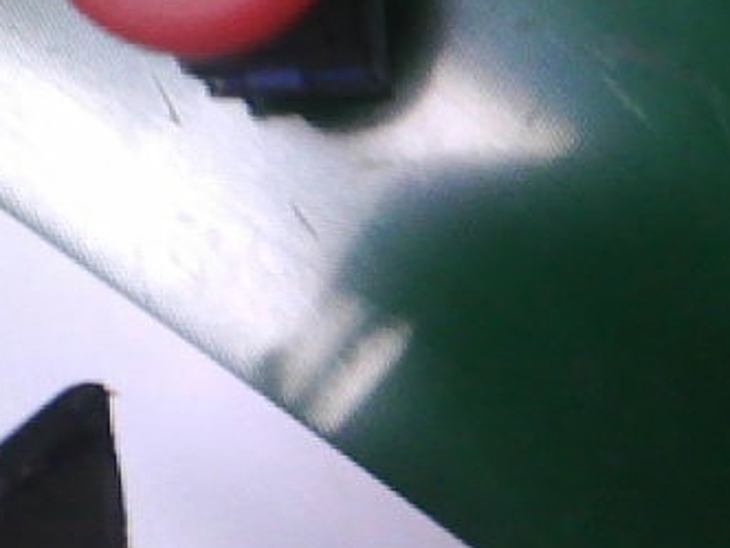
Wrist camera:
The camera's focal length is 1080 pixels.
> What is the distance between the camera and point (69, 232)? Give it in cm. Format: JSON
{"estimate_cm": 20.5}
> Please verify whether the lens is less than 20cm from point (7, 243). Format: JSON
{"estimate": false}
> Relative to the camera, is point (423, 480) farther off than point (339, 3)? Format: JSON
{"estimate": true}
> What distance is point (300, 287) from the camera at? Give it in cm. Format: JSON
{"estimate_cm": 20.0}
